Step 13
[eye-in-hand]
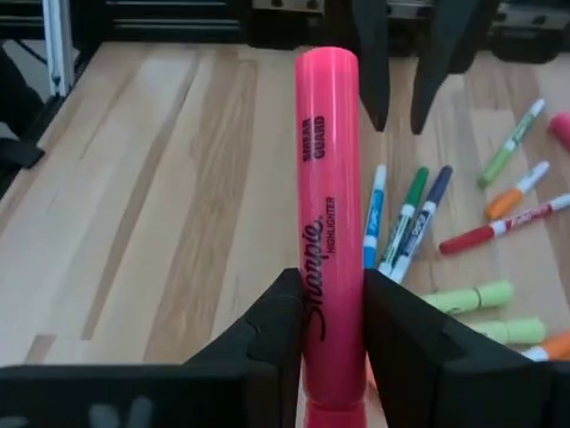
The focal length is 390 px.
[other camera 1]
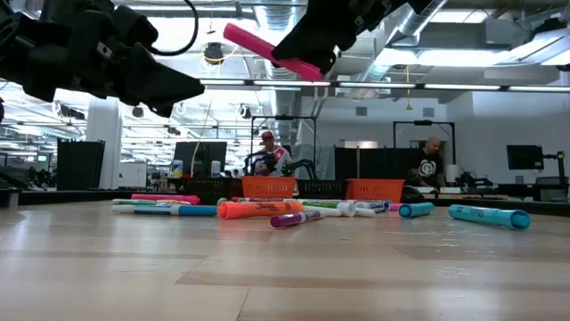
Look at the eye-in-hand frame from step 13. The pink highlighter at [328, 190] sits 99 millimeters from the camera.
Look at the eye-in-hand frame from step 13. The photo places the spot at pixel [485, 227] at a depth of 308 millimeters.
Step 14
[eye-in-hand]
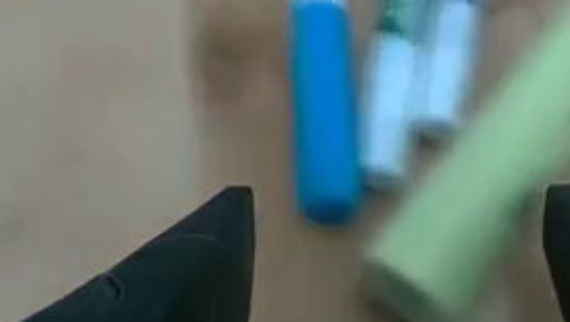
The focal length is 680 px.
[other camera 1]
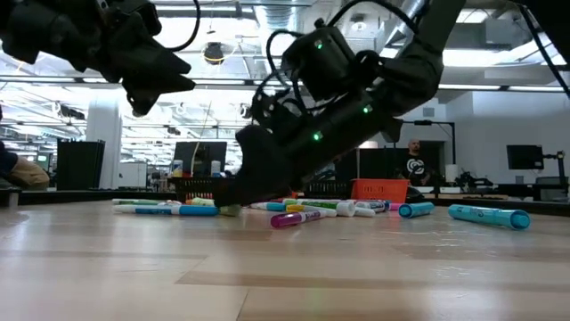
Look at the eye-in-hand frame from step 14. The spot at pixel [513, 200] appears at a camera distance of 107 millimeters.
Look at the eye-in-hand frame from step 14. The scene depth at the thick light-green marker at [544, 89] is 118 millimeters.
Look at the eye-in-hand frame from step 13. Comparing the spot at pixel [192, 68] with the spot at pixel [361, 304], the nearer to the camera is the spot at pixel [361, 304].
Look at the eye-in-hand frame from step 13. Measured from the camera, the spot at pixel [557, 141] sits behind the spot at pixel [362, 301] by 268 millimeters.
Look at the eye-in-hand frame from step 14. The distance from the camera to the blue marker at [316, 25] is 137 millimeters.
